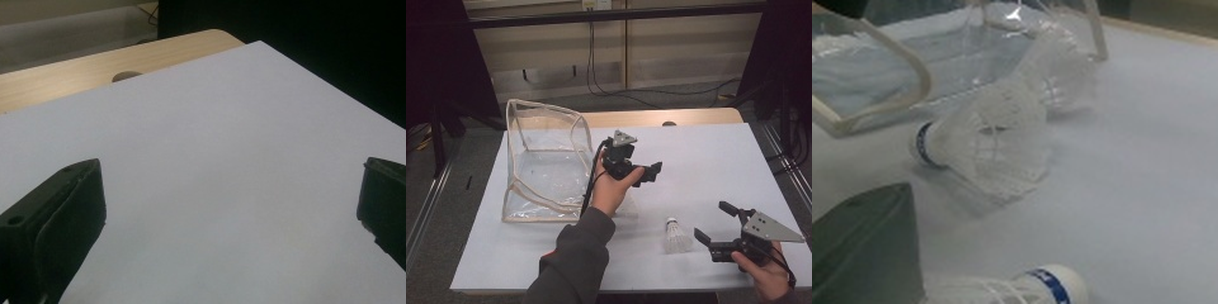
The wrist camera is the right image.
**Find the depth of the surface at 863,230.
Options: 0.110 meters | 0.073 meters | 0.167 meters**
0.073 meters

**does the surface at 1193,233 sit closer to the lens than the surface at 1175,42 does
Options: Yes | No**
Yes

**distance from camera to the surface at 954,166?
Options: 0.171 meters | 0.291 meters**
0.291 meters

